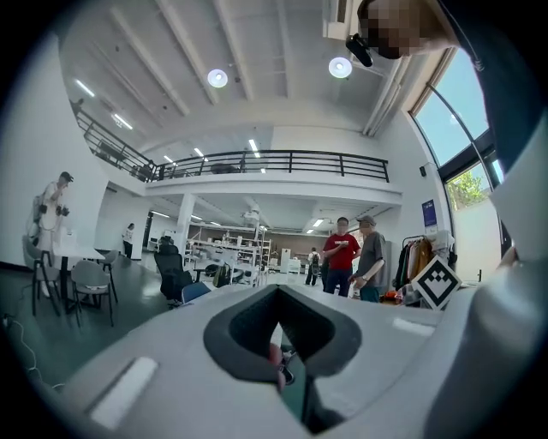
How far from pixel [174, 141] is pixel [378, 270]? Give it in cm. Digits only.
682.1
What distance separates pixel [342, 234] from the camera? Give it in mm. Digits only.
1991
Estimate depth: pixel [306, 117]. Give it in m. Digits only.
3.103
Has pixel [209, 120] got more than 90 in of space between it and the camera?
Yes
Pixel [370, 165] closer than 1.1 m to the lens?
No
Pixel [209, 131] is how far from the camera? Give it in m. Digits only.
3.581
